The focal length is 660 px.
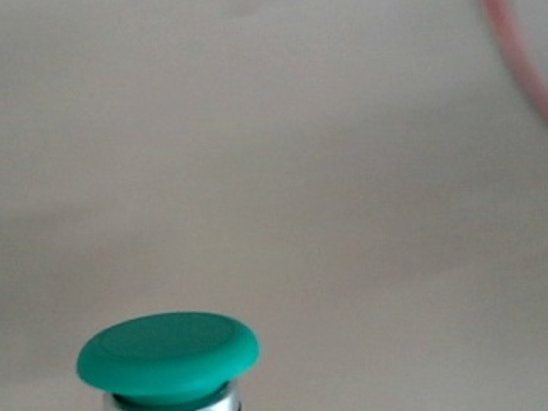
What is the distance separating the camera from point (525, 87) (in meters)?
0.308

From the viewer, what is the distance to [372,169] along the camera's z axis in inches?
12.01

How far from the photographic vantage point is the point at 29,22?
0.811ft

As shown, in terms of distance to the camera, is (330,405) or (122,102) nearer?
(122,102)

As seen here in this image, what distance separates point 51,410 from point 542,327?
10.24 inches

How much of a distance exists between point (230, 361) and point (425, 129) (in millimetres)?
201

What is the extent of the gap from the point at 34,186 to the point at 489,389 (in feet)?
0.873

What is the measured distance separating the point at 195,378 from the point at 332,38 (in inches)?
7.46

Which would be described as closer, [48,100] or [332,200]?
[48,100]

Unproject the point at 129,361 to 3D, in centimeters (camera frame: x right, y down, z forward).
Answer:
(-2.8, 3.0, 12.7)

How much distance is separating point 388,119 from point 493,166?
6.1 centimetres

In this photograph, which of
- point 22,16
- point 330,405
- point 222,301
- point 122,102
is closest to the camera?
point 22,16

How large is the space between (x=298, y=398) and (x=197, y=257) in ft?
0.328

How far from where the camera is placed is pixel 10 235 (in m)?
0.276

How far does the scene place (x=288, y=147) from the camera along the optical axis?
29.1 cm

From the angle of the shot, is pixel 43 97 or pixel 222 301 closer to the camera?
pixel 43 97

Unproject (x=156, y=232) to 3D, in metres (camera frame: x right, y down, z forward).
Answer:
(-0.053, 0.012, 0.291)

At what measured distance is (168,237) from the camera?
0.962 feet

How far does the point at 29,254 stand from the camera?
0.281 m

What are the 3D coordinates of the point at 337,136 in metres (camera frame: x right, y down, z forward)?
(0.028, -0.031, 0.295)

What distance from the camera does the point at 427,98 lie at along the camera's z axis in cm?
29.8

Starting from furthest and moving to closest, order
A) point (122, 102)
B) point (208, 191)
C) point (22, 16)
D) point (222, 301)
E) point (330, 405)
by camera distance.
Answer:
point (330, 405) → point (222, 301) → point (208, 191) → point (122, 102) → point (22, 16)

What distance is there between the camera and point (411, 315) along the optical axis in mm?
340
